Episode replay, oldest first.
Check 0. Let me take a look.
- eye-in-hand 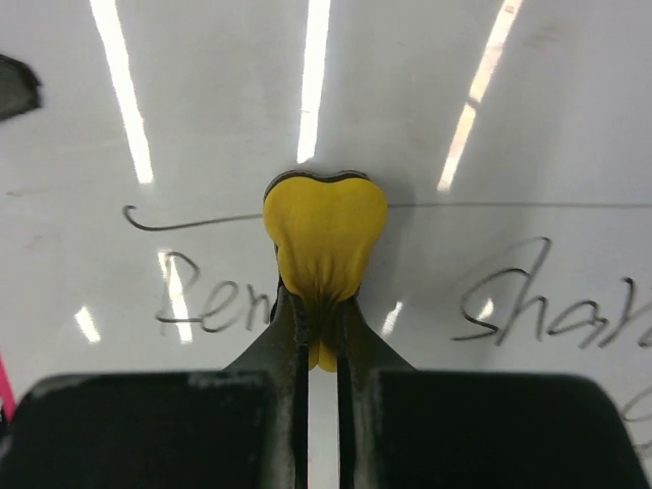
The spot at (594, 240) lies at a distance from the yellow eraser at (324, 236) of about 9.8 cm.
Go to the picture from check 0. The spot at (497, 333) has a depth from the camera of 16.0 cm.
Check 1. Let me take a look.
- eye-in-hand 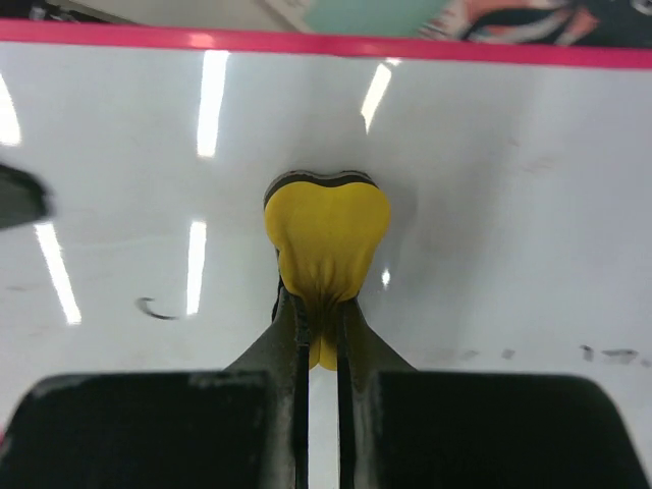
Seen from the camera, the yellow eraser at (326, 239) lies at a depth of 12.5 cm.
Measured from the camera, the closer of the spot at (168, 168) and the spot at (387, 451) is the spot at (387, 451).
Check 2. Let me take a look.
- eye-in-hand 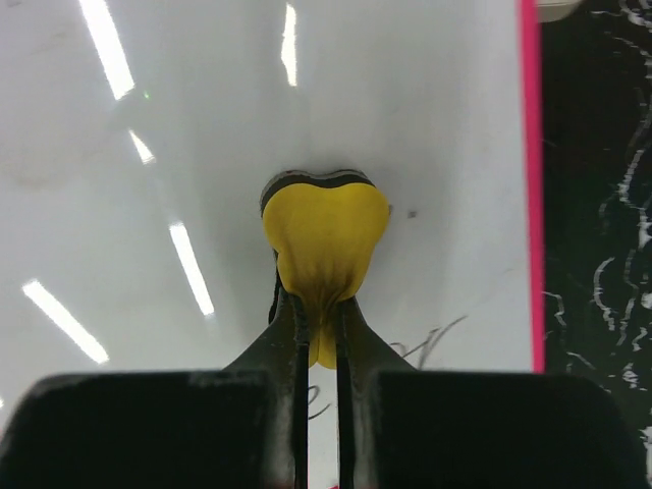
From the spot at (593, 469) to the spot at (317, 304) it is 9.8 cm.
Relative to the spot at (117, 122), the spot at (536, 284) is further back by 9.7 cm.
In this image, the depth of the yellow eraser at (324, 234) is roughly 12.1 cm.
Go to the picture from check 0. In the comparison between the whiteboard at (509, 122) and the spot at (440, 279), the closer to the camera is the whiteboard at (509, 122).
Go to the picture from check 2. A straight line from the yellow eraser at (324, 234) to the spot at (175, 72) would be 6.5 cm long.
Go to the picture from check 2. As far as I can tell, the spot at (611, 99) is 20.3 cm from the camera.
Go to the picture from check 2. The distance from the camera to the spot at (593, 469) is 3.1 cm.
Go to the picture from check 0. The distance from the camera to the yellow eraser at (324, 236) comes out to 12.4 cm.
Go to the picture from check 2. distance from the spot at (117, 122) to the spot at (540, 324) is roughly 22.4 cm
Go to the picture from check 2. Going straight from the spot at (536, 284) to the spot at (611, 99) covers 10.3 cm.
